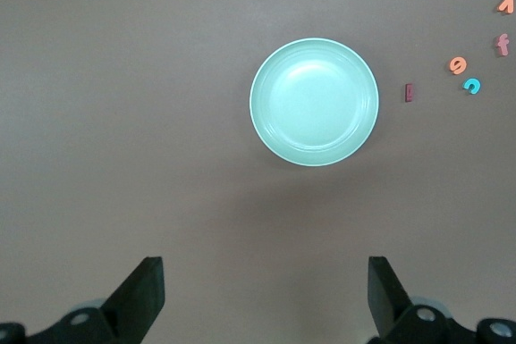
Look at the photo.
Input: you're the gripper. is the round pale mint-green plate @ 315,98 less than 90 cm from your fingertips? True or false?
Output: true
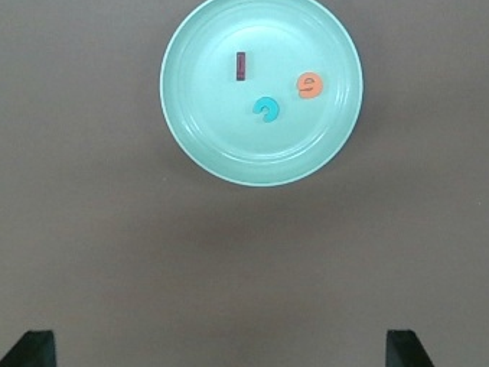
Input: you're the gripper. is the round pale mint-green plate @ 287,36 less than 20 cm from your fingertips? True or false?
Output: false
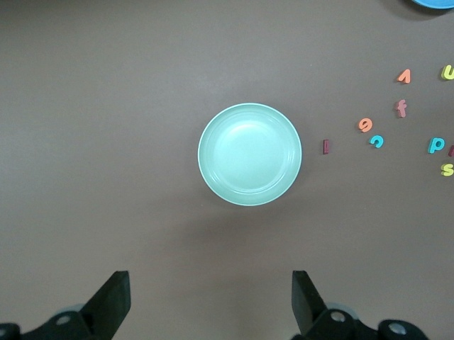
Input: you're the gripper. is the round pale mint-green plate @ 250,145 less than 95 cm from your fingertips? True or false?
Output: true
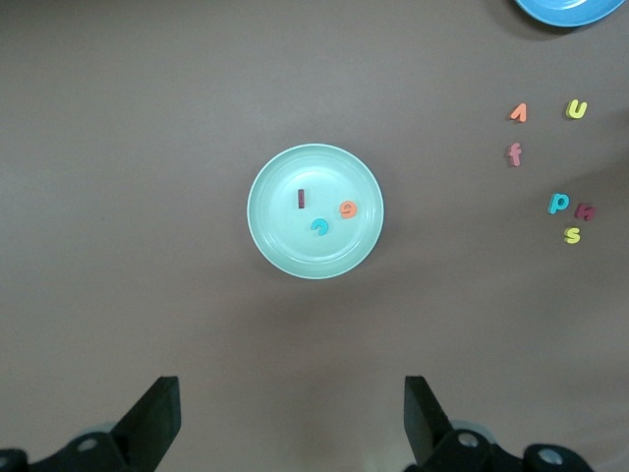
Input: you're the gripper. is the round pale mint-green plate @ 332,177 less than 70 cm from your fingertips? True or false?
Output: true
